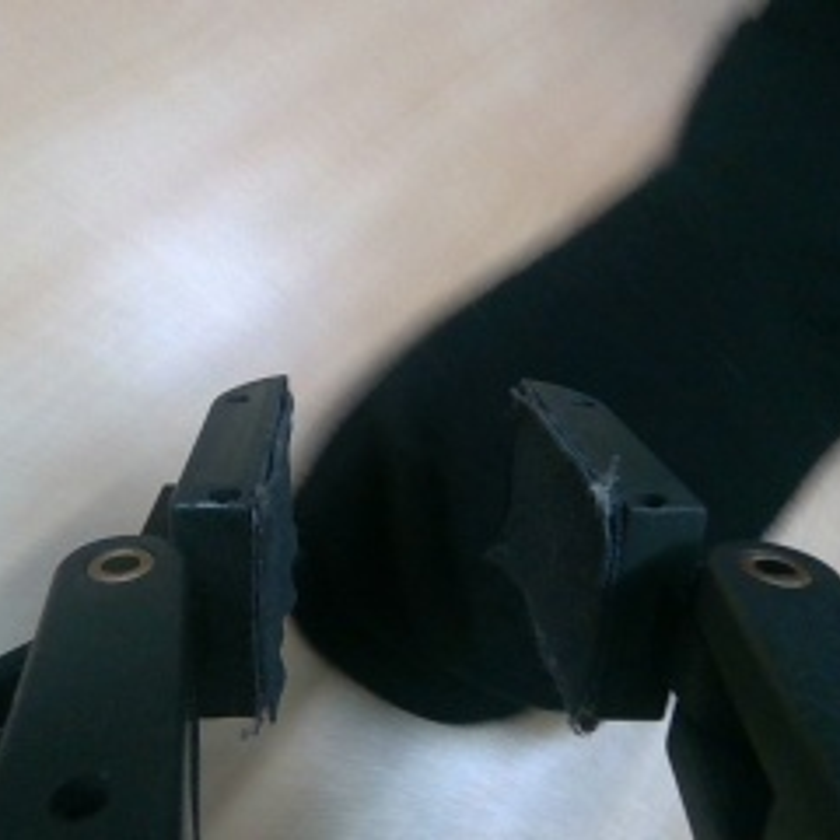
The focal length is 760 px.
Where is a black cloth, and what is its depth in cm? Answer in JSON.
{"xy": [743, 306], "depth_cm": 19.9}
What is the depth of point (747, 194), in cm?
22.1
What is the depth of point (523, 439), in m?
0.103
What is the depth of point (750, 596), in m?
0.066
